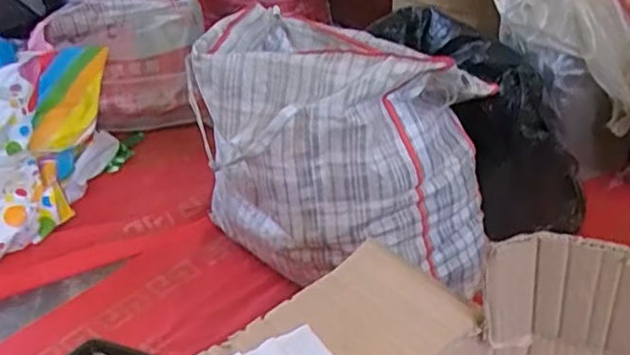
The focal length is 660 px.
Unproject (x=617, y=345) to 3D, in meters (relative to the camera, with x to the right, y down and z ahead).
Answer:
(0.280, 0.155, 0.613)

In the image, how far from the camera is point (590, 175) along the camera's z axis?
1.48 metres

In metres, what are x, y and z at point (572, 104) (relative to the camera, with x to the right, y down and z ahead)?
(0.551, -0.156, 1.404)

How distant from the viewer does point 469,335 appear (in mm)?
639

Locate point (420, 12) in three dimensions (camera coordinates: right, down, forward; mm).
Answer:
(242, -381, 1506)

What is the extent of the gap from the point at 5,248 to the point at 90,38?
29.18 inches

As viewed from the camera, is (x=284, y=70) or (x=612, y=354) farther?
(x=284, y=70)

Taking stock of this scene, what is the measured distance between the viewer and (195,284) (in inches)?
50.13

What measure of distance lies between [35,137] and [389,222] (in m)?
1.02

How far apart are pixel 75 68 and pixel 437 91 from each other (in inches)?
38.26

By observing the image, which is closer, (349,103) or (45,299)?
(349,103)

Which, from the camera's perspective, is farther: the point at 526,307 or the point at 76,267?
the point at 76,267

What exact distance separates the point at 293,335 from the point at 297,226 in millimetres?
392

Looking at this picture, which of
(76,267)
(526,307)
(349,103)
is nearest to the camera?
(526,307)

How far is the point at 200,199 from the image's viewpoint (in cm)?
144.4

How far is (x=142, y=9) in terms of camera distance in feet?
5.61

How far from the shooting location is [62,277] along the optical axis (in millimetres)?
1273

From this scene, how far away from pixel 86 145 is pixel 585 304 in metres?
1.25

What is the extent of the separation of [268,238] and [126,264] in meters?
0.39

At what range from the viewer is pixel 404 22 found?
1.49 m

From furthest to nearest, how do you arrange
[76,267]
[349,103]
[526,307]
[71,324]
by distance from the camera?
1. [76,267]
2. [71,324]
3. [349,103]
4. [526,307]

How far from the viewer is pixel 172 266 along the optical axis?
1.29 metres

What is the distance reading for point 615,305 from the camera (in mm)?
567
